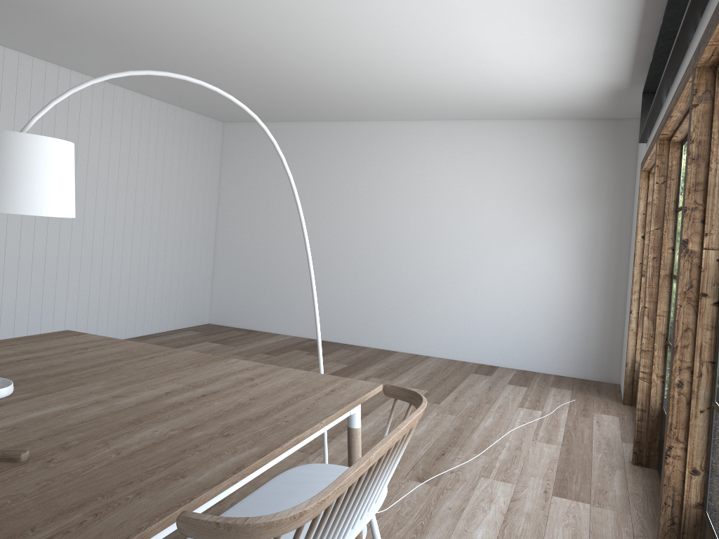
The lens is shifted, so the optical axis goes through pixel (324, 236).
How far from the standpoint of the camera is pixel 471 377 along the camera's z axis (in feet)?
21.1

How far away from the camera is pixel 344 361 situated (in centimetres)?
679

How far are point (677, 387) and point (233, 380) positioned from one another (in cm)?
181

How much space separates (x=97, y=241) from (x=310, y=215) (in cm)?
272

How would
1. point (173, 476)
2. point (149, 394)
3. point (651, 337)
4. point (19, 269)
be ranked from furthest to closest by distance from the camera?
point (19, 269)
point (651, 337)
point (149, 394)
point (173, 476)

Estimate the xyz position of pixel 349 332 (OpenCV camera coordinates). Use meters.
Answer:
(0.33, 1.22, 7.89)

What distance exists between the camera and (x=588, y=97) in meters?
5.85

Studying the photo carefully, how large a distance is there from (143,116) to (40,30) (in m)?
2.29

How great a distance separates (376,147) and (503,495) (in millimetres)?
5042

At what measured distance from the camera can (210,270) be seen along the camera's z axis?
870cm

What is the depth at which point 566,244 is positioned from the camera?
6.87 meters

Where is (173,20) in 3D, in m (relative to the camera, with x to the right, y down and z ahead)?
(-1.09, -1.56, 4.46)

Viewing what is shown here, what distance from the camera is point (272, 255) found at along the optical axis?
837cm

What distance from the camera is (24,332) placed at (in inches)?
233

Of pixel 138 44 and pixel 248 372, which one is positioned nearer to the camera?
pixel 248 372

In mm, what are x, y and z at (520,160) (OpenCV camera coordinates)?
(2248, -868, 7090)

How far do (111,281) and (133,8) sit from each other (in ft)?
11.6

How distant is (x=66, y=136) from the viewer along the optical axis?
6.22 m

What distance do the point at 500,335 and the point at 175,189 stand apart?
434 cm

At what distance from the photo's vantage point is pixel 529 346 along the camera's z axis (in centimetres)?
700

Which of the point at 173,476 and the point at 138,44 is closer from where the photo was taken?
the point at 173,476

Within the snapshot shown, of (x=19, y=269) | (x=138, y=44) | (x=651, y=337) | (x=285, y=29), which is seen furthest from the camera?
(x=19, y=269)
